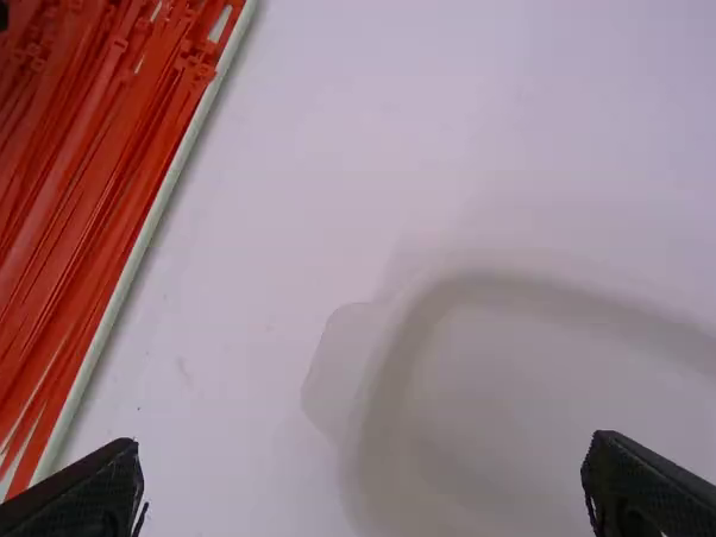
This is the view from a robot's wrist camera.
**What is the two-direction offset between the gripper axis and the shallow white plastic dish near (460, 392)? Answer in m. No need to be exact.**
right 0.05 metres and down 0.07 metres

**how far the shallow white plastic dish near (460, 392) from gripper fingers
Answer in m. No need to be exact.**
0.15 metres

